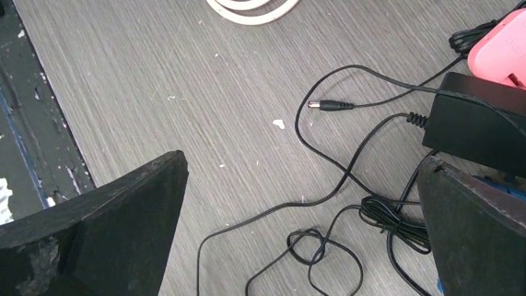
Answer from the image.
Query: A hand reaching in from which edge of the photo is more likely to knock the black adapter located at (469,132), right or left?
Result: right
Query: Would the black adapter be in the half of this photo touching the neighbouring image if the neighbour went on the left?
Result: no
